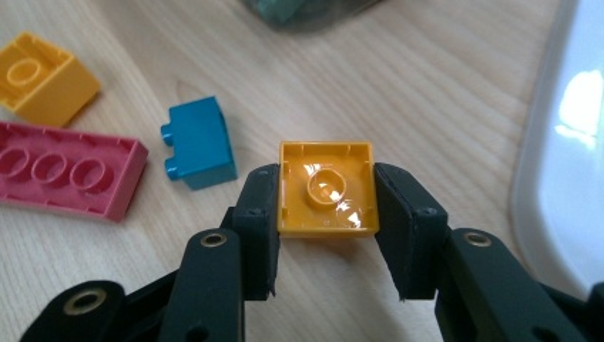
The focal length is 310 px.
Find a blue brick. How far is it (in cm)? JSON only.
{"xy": [200, 143], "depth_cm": 11.6}
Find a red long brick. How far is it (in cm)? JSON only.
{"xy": [67, 177], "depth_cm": 11.8}
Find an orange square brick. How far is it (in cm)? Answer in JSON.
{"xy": [326, 198], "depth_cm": 9.0}
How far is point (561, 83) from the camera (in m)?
0.126
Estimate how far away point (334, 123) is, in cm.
13.4
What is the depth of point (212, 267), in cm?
6.0
